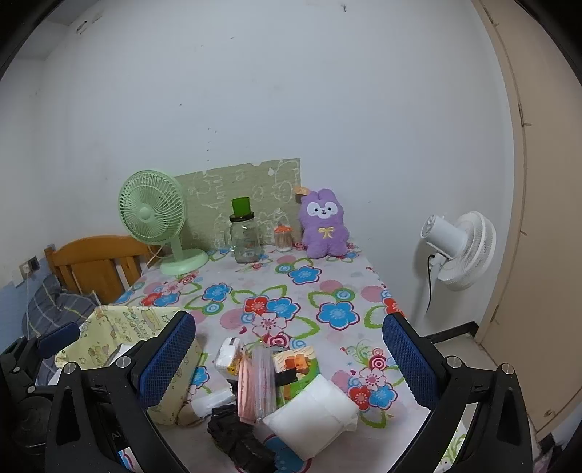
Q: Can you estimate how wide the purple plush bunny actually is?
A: 12.6 cm
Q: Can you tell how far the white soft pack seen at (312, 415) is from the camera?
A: 19.0 cm
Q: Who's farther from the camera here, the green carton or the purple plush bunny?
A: The purple plush bunny
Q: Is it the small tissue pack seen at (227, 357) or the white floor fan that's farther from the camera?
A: The white floor fan
